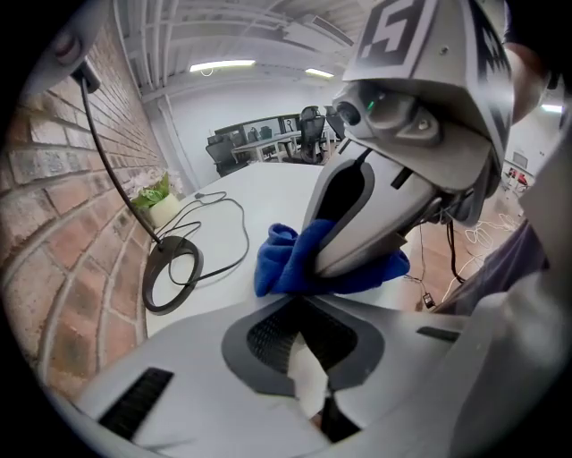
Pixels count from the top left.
Distance of the point at (194, 251) from the lens?
1. 12.0 cm
2. 36.1 cm
3. 20.8 cm
4. 6.9 cm
Answer:
3
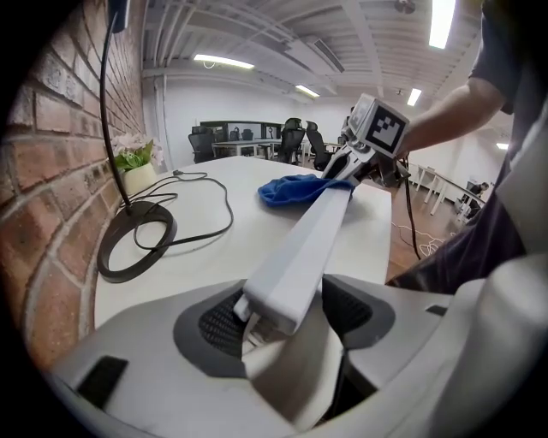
Distance of the point at (269, 129) from the lens?
1. 808.2 cm
2. 576.3 cm
3. 411.0 cm
Answer:
3
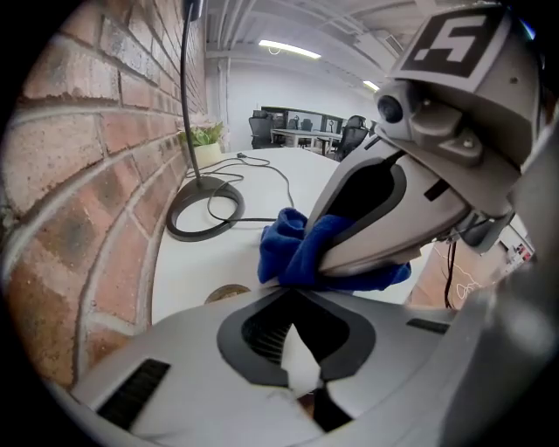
Distance of the point at (289, 140) from the lens?
1. 155.5 cm
2. 293.8 cm
Answer:
2
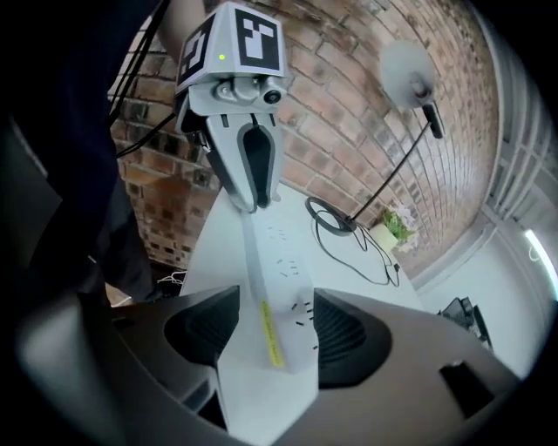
Distance of the point at (296, 329) from the lens?
1. 10.7 cm
2. 21.8 cm
3. 5.2 cm
Answer:
1
